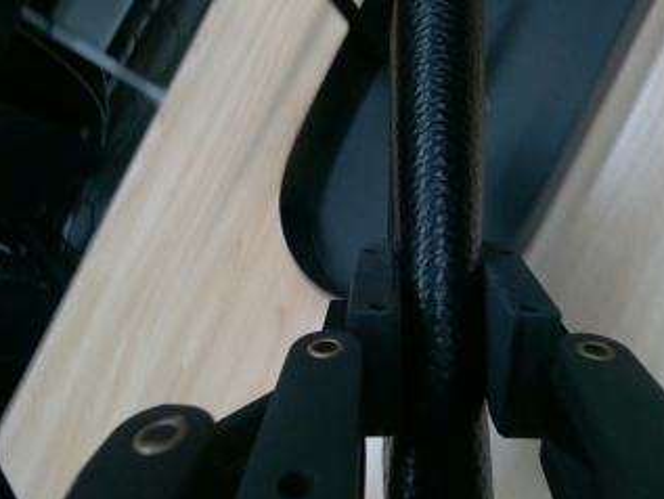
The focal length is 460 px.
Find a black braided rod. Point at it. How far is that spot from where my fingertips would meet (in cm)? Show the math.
Where the fingertips would meet: pixel (428, 282), depth ≈ 11.4 cm
Black braided rod: pixel (440, 462), depth ≈ 8.6 cm
Ahead = object depth - fingertip depth = 8.6 - 11.4 = -2.8 cm
Right of the fingertips ≈ 0.0 cm
Down from the fingertips ≈ 3.3 cm
Distance = sqrt(ahead^2 + right^2 + down^2) = sqrt((-2.8)^2 + 0.0^2 + 3.3^2) = 4.3 cm
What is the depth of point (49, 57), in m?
1.332
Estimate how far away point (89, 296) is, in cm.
39.4
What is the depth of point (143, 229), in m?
0.381
